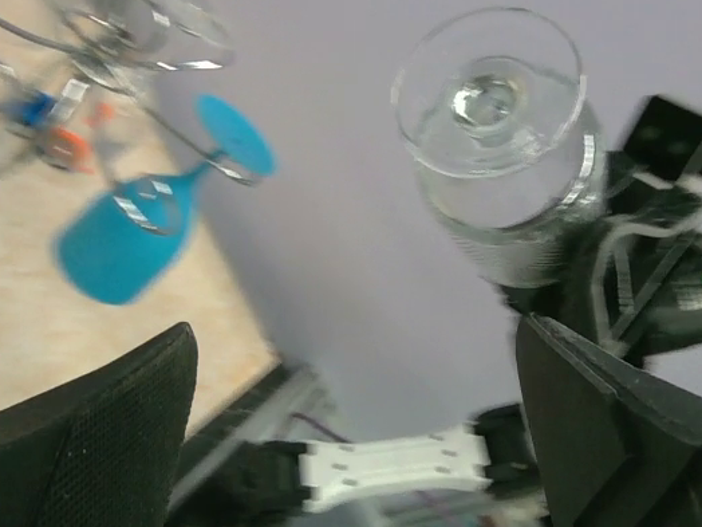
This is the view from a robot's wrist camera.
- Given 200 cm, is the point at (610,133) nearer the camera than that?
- yes
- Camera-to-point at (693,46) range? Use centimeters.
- 64.9 cm
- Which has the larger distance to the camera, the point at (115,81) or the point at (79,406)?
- the point at (115,81)
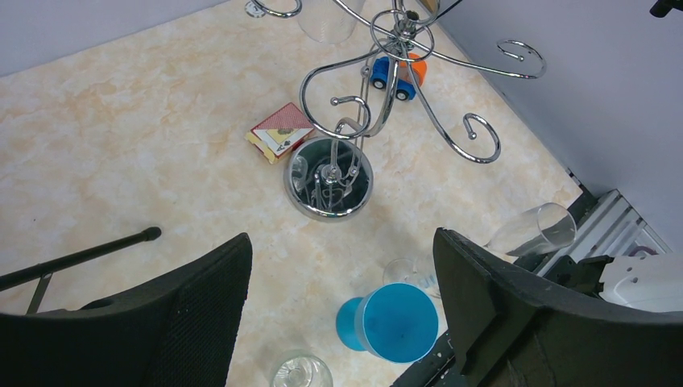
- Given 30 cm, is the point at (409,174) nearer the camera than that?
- no
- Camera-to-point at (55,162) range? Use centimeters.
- 49.3 cm
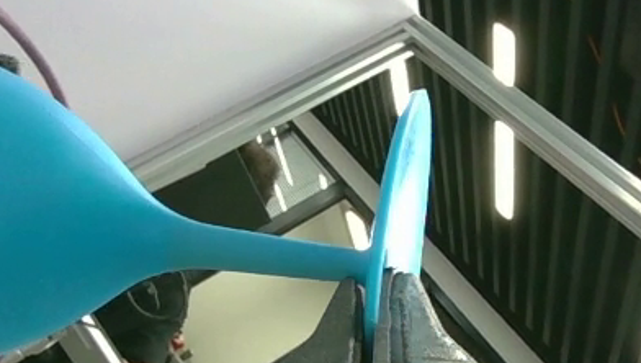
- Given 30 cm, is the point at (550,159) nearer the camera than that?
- no
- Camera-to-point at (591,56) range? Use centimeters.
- 238.5 cm
